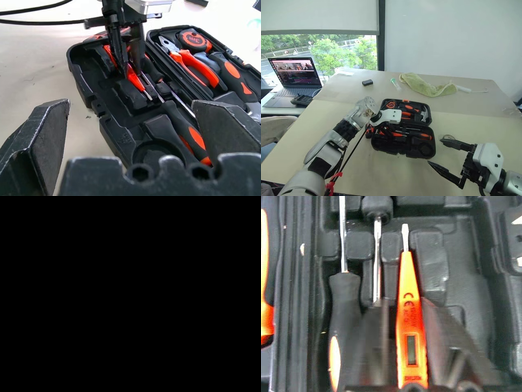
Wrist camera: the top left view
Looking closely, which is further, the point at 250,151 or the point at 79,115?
the point at 79,115

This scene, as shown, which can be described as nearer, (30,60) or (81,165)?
(81,165)

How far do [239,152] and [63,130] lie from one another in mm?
71

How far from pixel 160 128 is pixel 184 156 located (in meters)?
0.039

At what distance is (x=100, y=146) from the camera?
0.225 metres

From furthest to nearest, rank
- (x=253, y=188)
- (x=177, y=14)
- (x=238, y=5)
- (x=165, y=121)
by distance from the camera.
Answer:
(x=238, y=5), (x=177, y=14), (x=165, y=121), (x=253, y=188)

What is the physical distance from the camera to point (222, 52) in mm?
369

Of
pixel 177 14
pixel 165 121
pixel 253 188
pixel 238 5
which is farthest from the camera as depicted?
pixel 238 5

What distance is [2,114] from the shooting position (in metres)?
0.230

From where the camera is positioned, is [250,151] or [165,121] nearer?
[250,151]

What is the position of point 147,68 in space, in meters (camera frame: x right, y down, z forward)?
(0.026, -0.045, 0.306)

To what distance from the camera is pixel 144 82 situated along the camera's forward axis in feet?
0.932

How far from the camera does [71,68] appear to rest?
26.5 centimetres

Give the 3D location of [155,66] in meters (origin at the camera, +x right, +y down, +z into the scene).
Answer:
(0.039, -0.050, 0.319)

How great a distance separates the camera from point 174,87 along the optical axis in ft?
0.937

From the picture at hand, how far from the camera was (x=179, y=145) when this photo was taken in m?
0.224

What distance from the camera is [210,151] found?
0.286 feet

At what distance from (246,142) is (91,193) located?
0.051 metres

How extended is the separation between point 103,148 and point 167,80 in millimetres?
143

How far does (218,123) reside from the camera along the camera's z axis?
0.265 feet

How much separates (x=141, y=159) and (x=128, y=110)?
67 mm

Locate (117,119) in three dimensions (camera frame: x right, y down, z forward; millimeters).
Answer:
(-16, 26, 238)

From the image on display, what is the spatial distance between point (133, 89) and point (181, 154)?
101 millimetres
